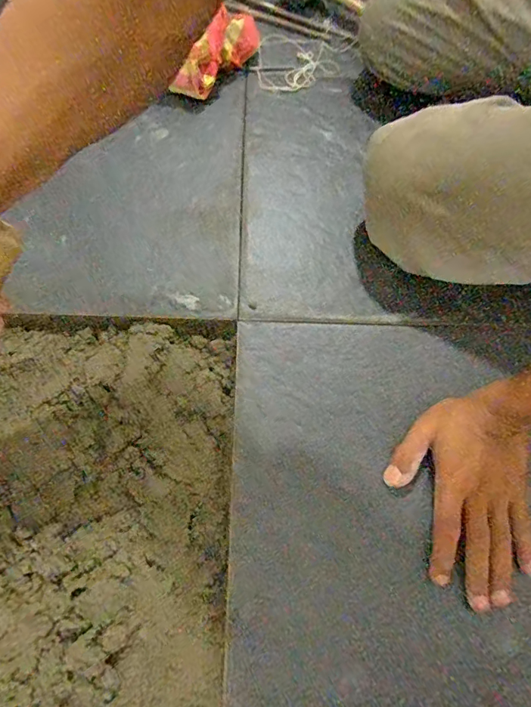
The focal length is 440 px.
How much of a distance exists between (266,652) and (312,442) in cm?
18.8

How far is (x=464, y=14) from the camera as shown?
51.4 centimetres

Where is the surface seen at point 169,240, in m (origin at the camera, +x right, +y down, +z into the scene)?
(-0.112, -0.133, 0.518)

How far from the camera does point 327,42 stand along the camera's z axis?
673 mm

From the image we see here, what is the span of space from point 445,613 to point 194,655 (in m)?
0.222

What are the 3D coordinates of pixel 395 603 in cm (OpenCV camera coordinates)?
(11.6, 22.3, 39.4)

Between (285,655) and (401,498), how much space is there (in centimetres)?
17.2

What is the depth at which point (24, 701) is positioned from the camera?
357mm

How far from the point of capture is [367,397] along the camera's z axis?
466 millimetres

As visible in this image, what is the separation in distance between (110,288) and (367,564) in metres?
0.386

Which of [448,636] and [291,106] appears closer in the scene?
[448,636]

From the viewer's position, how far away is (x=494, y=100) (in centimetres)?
44.0

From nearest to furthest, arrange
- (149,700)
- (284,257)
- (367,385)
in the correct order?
1. (149,700)
2. (367,385)
3. (284,257)

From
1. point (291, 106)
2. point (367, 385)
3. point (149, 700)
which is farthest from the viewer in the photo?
point (291, 106)

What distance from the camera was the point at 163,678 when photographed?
0.368 meters

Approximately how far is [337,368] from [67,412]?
282 mm

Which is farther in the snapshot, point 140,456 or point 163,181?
point 163,181

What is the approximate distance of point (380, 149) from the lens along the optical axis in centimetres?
46.7

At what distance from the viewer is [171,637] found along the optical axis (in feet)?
1.249

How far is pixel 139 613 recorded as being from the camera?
386mm

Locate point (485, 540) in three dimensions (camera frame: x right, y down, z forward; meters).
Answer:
(0.201, 0.171, 0.403)

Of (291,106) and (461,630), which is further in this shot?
(291,106)

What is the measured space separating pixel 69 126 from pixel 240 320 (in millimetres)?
251
